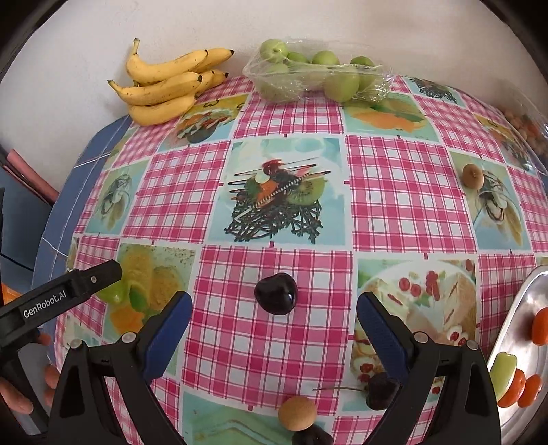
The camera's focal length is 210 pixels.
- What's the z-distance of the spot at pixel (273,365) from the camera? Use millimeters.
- Around 126 millimeters
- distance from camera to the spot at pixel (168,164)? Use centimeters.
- Around 23.1 centimeters
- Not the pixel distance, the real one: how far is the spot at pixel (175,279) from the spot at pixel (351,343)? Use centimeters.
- Around 15.1 centimeters
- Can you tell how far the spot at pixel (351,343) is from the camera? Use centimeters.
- Around 12.2 centimeters
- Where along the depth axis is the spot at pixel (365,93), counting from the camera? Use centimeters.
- Around 18.3 centimeters
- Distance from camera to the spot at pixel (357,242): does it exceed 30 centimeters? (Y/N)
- N
